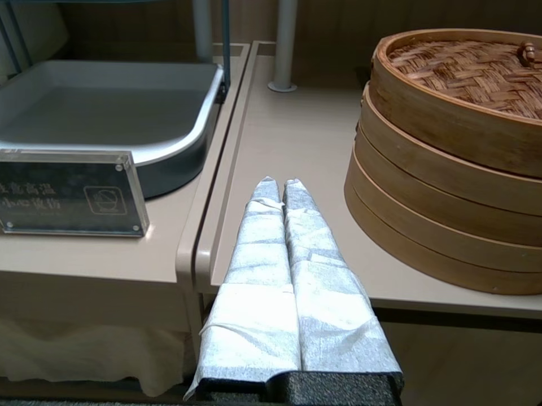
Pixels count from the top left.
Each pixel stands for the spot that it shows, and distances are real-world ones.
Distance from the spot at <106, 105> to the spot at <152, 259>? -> About 31.7 cm
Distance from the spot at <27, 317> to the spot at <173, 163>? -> About 20.6 cm
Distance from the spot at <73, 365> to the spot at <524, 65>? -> About 52.7 cm
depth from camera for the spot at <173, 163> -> About 37.5 cm
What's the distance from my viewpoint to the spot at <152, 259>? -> About 31.3 cm
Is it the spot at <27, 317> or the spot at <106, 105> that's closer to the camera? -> The spot at <27, 317>
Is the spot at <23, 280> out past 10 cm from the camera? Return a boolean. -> True
